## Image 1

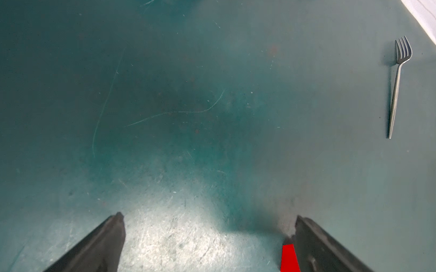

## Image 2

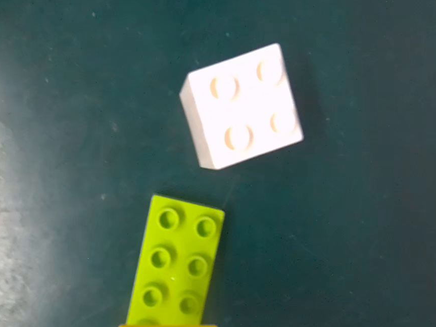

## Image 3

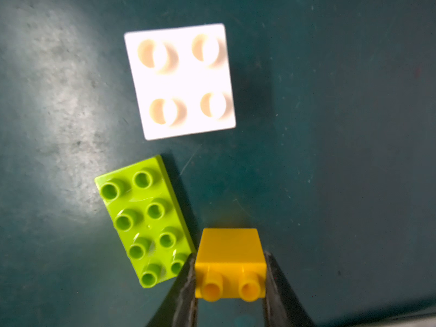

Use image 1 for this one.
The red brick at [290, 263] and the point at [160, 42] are 284 millimeters apart.
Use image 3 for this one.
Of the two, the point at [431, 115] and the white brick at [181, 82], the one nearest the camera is the white brick at [181, 82].
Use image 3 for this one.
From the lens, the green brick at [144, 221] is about 97 millimeters away.
